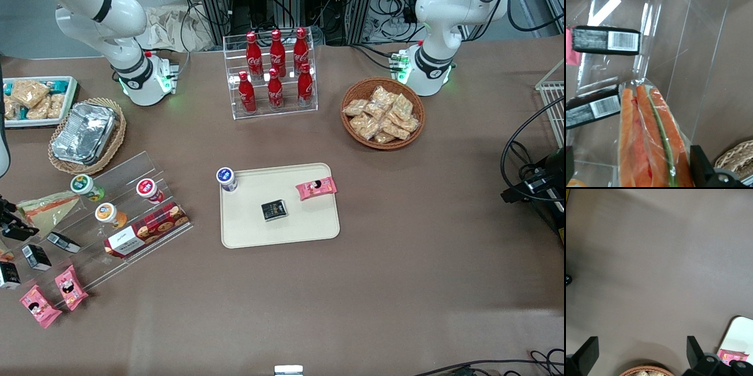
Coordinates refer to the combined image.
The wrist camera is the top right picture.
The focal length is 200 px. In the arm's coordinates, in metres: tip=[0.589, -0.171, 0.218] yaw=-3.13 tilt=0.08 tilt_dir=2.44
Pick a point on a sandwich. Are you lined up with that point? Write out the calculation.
Sandwich: at (652, 146)
Where the gripper would land: (633, 147)
Error right in the picture ≈ 0.014 m
Error up in the picture ≈ 0.004 m
Picture right, in the arm's axes = (cos(yaw), sin(yaw)) = (cos(-3.13), sin(-3.13)) = (-1.000, -0.012)
Picture up, in the arm's axes = (-sin(yaw), cos(yaw)) = (0.012, -1.000)
Move = error right × picture right + error up × picture up = 0.014 × (-1.000, -0.012) + 0.004 × (0.012, -1.000) = (-0.014, -0.004) m
New position = tip + move = (0.589, -0.171) + (-0.014, -0.004) = (0.575, -0.175) m
Distance to move = √((-0.014)² + (-0.004)²) = 0.015 m
Lined up (within 0.02 m)? 0.015 < 0.02, so yes
